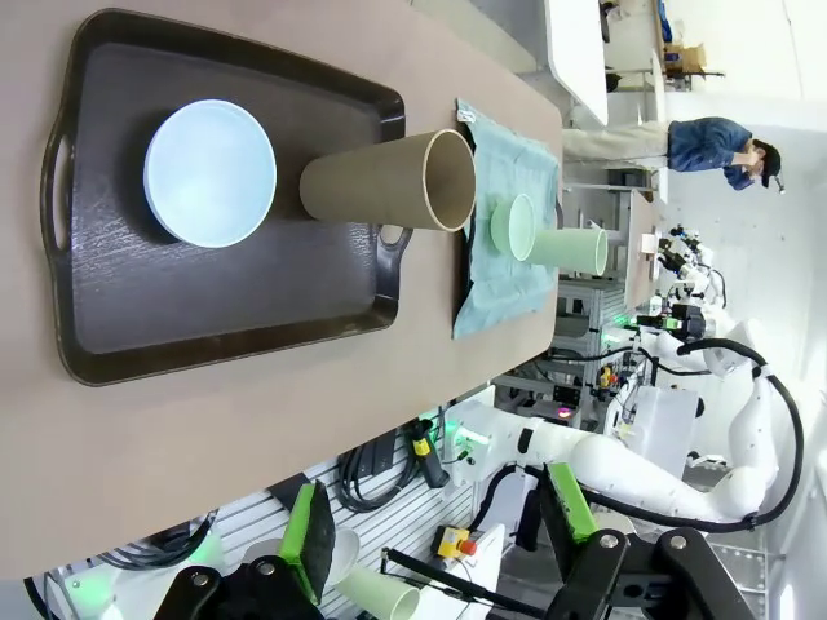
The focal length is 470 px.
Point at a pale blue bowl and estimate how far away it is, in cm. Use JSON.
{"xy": [211, 160], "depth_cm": 34.1}
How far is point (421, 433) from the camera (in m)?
1.025
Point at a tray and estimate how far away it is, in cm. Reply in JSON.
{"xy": [147, 302], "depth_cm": 36.2}
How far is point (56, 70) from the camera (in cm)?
24.1
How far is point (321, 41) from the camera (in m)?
0.466
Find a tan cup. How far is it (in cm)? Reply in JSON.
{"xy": [415, 181], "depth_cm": 37.1}
